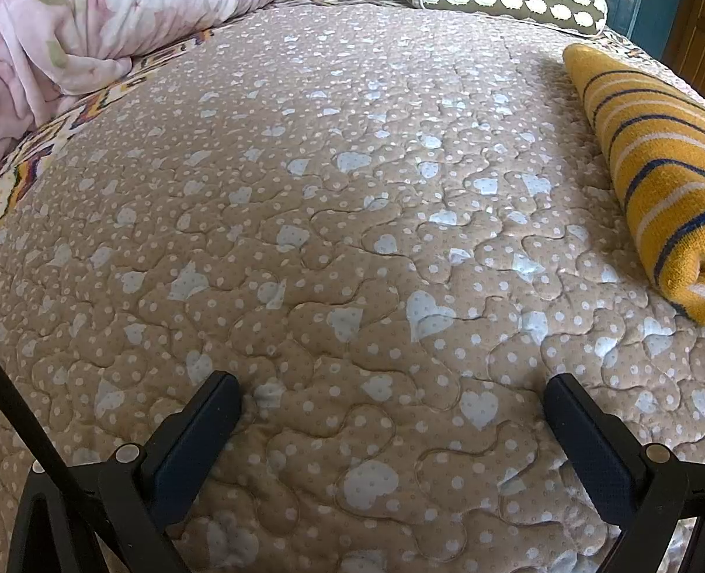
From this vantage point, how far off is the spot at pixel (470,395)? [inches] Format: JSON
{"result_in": 4.1}
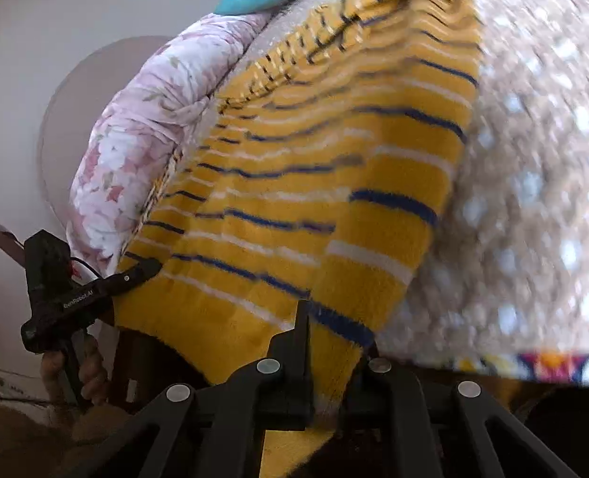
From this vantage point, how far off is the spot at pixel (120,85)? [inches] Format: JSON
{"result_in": 52.2}
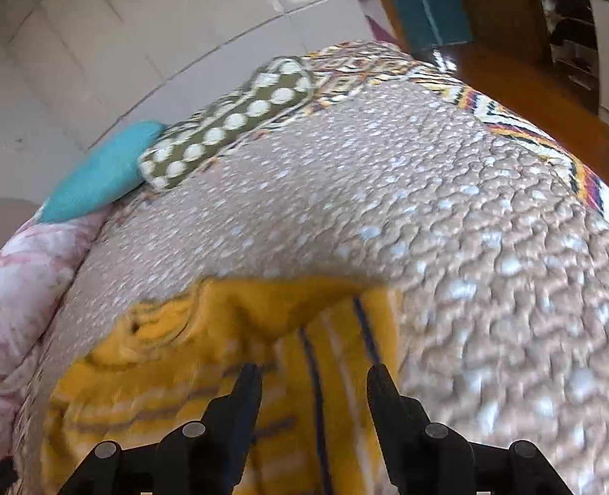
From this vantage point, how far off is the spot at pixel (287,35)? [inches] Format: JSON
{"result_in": 61.9}
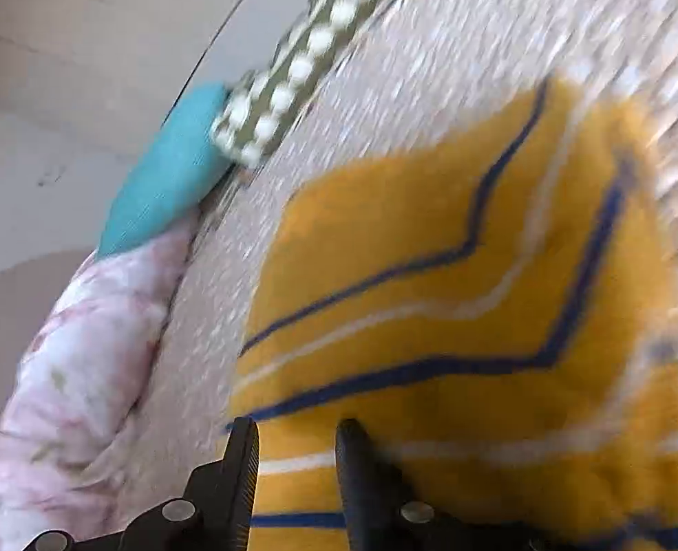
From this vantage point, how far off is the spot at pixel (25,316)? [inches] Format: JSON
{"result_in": 53.6}
